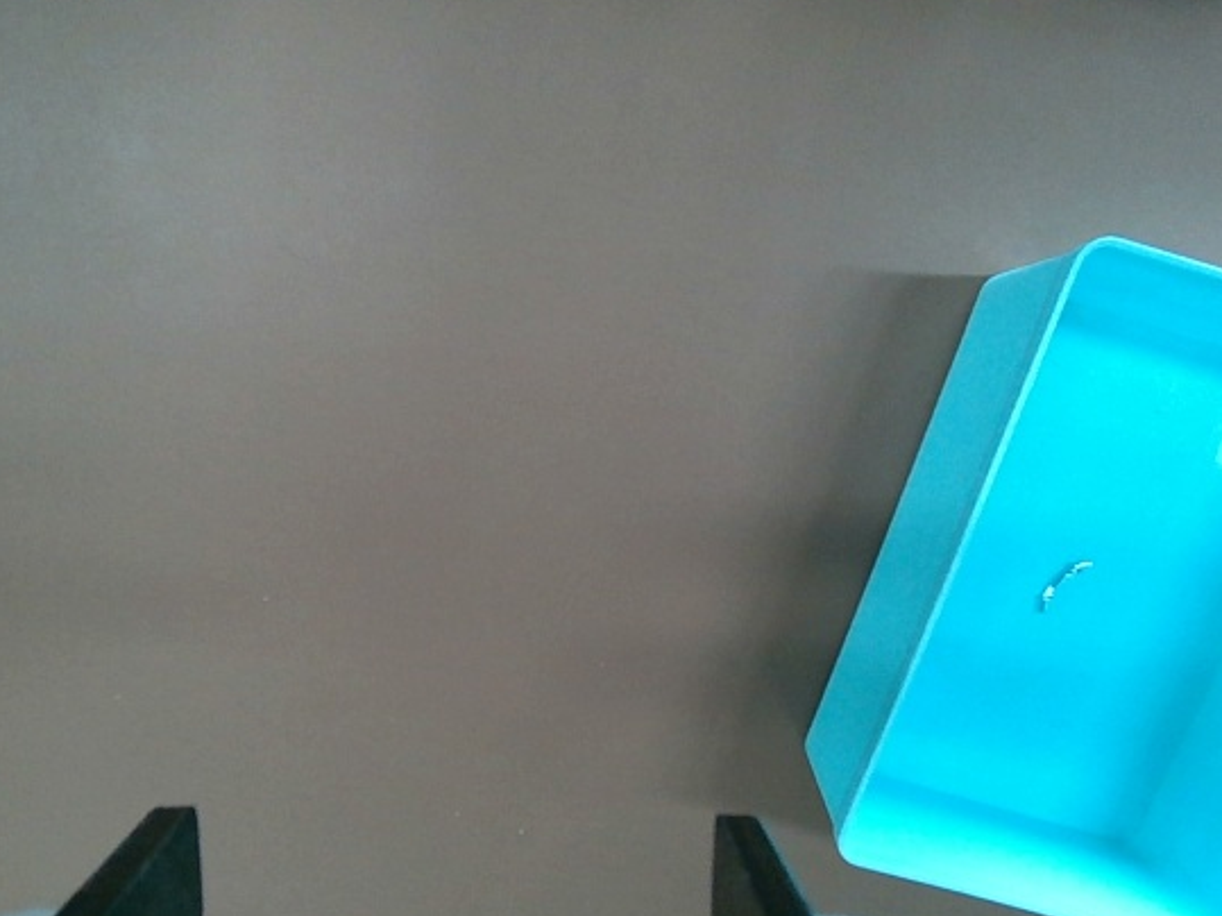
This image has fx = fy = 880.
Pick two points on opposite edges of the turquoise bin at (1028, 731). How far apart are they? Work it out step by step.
Real size ≈ 32.9 cm
Opposite edges: (1024, 268), (1024, 908)
Size in pixels = 908 - 268 = 640 px
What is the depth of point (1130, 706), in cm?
53.2
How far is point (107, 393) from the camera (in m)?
0.509
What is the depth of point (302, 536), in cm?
52.4
